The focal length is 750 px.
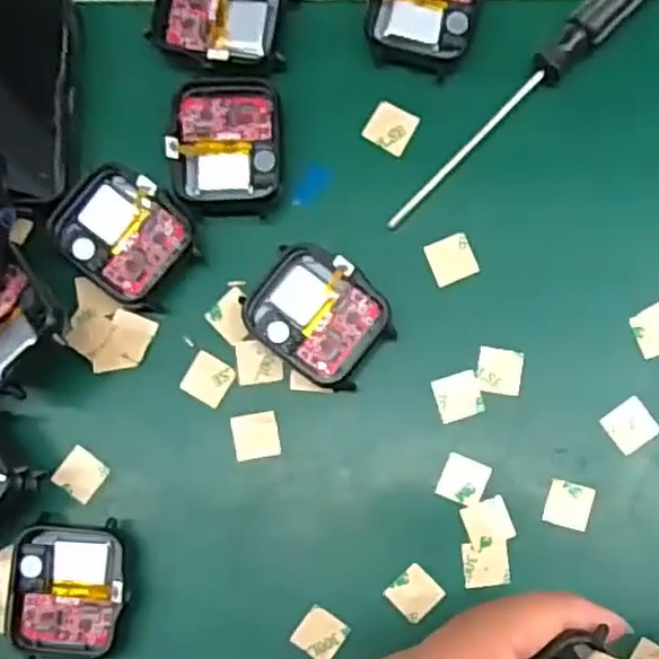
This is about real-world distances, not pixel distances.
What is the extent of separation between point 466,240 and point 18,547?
18.3 cm

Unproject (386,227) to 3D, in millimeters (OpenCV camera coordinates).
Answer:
(21, -33, 272)

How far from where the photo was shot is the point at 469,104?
0.279 meters

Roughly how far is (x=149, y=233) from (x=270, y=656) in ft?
0.489

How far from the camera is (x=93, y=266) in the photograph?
0.274 metres

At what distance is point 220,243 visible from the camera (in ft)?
0.902

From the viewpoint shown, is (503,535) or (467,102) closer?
(503,535)

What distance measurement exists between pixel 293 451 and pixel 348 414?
0.023m

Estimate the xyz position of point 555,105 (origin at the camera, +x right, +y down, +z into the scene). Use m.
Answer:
(0.080, -0.075, 0.276)

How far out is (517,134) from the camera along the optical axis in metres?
0.276

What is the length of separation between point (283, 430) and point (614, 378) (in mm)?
115

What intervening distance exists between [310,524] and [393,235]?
0.341 ft

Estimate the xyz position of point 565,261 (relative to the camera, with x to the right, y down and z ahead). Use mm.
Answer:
(83, -22, 264)

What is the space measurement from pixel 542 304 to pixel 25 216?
0.181 metres

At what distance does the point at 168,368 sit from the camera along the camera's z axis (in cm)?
27.1

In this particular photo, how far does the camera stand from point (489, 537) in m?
0.242

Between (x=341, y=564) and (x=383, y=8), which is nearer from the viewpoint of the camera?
(x=341, y=564)

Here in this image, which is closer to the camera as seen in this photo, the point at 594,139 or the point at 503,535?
the point at 503,535

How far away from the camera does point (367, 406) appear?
0.847 feet

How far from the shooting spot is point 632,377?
250 millimetres

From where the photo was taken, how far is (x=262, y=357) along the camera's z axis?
0.878 ft
